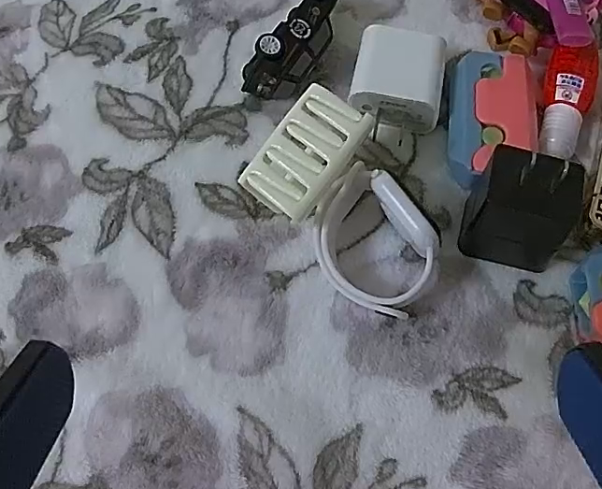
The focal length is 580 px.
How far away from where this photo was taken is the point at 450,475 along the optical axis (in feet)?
0.697

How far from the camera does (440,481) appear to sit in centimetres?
21.2

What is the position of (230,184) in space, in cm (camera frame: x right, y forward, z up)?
(-3.3, 26.7, 2.8)

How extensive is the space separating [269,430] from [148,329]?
6.8cm

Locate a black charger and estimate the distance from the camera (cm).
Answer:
(521, 214), 20.3 cm

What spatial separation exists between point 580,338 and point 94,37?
0.996 feet

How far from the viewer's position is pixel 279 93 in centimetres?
27.3

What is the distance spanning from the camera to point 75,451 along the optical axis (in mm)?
223

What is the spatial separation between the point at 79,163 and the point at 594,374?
0.837ft

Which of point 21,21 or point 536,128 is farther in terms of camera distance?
point 21,21

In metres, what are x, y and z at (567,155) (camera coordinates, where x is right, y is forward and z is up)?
(0.127, 0.250, 0.040)

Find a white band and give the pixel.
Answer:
(376, 256)

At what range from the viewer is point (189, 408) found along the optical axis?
0.753ft

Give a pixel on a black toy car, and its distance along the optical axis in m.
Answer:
[292,41], 0.260 m

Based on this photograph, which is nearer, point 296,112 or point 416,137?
point 296,112

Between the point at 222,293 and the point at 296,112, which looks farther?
the point at 222,293

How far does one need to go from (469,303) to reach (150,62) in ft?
0.684

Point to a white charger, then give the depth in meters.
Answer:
(396, 79), 0.251 meters

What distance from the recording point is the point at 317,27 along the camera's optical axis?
267 millimetres

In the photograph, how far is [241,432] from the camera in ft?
0.735

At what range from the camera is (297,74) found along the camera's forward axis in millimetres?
264
